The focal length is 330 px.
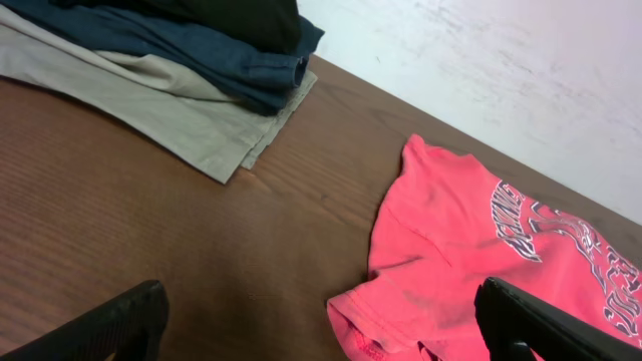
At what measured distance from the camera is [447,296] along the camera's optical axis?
278 mm

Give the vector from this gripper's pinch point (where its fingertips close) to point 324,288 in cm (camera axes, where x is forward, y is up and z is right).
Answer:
(15.1, -4.7, 0.1)

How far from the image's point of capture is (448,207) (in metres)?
0.377

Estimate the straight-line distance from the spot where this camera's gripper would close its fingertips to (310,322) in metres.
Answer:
0.142

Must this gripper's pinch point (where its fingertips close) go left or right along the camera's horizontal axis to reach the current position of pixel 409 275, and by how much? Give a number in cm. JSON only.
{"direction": "right", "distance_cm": 7.2}

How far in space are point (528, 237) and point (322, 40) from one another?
418mm

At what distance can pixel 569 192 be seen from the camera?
0.616m

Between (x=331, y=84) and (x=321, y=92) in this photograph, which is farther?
(x=331, y=84)

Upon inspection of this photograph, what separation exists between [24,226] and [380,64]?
1.645ft

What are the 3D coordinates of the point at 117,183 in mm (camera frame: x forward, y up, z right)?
(234, -2, -149)

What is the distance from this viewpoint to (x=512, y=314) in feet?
0.259

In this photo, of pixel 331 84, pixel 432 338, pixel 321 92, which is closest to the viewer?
pixel 432 338

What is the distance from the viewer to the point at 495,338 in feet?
0.285

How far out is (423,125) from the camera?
0.539m

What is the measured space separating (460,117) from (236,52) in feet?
1.403

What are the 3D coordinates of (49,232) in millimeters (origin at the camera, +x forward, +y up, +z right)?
(192, -31, -164)

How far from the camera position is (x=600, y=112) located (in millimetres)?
532

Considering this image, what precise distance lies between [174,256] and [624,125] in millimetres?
699

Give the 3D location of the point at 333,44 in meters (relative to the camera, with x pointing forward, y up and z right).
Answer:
(0.542, 0.227, 0.016)

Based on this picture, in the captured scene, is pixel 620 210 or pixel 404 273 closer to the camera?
pixel 404 273

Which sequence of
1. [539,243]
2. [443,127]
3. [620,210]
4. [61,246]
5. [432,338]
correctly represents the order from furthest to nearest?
[620,210] > [443,127] > [539,243] > [432,338] > [61,246]

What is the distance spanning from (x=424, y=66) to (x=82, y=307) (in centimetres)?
53.5

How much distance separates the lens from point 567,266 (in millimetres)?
349

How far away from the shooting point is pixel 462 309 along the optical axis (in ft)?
0.903

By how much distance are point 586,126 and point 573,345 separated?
0.644m

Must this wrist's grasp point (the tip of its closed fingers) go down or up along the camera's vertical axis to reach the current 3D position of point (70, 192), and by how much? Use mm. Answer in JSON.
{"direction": "up", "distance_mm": 26}

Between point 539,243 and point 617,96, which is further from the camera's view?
point 617,96
